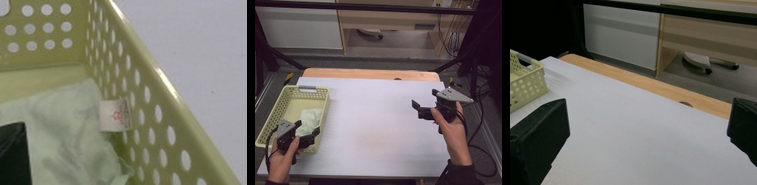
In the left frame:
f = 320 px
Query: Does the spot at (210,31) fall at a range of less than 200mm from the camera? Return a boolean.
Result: false
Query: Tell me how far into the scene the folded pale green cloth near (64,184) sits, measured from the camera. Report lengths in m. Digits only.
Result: 0.175
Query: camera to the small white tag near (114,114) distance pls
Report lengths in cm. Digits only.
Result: 20.4
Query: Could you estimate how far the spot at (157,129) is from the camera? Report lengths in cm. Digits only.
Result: 15.9
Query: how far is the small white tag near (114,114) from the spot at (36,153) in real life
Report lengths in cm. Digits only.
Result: 5.3
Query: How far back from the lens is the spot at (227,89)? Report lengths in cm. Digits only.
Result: 29.3
